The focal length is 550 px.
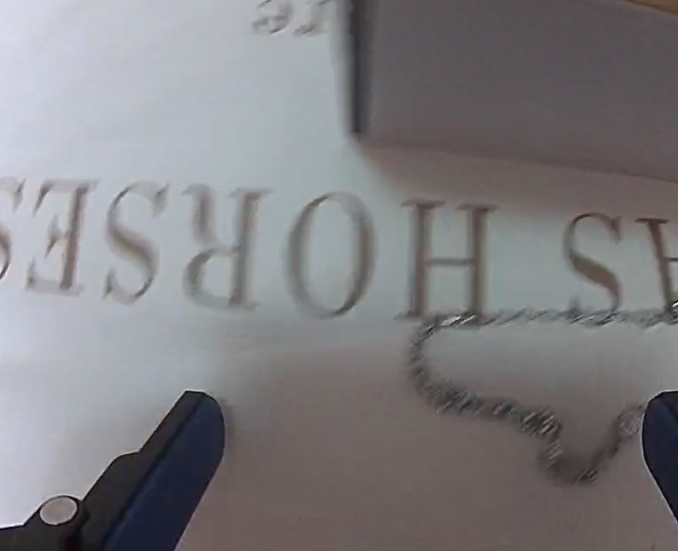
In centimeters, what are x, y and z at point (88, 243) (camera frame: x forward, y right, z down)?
(13.4, -6.7, -0.7)

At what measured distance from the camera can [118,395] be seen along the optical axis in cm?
12.9

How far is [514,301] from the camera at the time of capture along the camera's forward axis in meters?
0.127

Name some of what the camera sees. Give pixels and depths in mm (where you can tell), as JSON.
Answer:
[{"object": "thin silver chain", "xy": [498, 408]}, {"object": "open cardboard box", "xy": [649, 109], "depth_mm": 91}]

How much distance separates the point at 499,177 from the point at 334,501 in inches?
3.54

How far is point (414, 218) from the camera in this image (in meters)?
0.131

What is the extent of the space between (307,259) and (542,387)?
0.065m

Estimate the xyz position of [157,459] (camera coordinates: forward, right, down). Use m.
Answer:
(0.093, -0.034, 0.034)

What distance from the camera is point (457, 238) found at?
13.0 centimetres

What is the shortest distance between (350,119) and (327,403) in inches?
2.69

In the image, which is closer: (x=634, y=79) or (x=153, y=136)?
(x=634, y=79)

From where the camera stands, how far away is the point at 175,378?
0.129 m

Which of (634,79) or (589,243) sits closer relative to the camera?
(634,79)

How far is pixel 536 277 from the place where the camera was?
0.419ft

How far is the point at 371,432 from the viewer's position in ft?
0.411

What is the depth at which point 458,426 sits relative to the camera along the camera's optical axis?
0.125 m

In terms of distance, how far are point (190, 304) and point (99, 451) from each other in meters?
0.047
